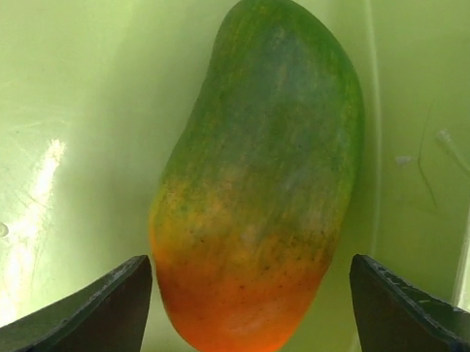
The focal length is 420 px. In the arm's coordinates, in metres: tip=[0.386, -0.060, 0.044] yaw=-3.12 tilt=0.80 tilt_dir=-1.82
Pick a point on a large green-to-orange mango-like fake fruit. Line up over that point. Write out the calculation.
Large green-to-orange mango-like fake fruit: at (251, 203)
Spot straight below the gripper: (250, 266)
Gap right in the picture ≈ -0.006 m
Gap up in the picture ≈ 0.025 m
Picture right, in the arm's axes = (cos(yaw), sin(yaw)) = (cos(-3.12), sin(-3.12)) = (-1.000, -0.022)
Picture up, in the arm's axes = (-sin(yaw), cos(yaw)) = (0.022, -1.000)
Move = gap right · picture right + gap up · picture up = -0.006 · (-1.000, -0.022) + 0.025 · (0.022, -1.000) = (0.007, -0.025) m
Goal = tip + move = (0.386, -0.060) + (0.007, -0.025) = (0.393, -0.085) m
Length of the move = √(0.007² + (-0.025)²) = 0.026 m
Already lined up (within 0.02 m)? 0.026 ≥ 0.02, so no
